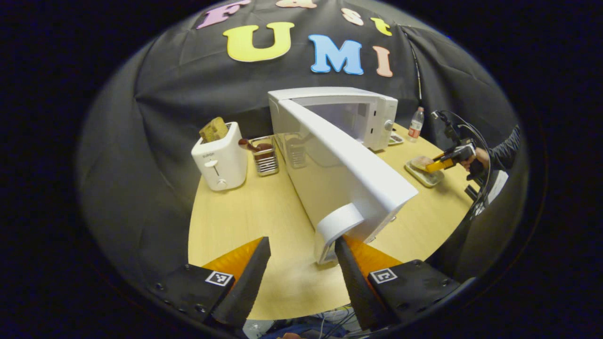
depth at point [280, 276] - 23.8 cm
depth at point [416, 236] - 27.6 cm
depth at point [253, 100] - 59.8 cm
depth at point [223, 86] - 49.6 cm
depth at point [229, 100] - 54.9 cm
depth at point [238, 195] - 43.2 cm
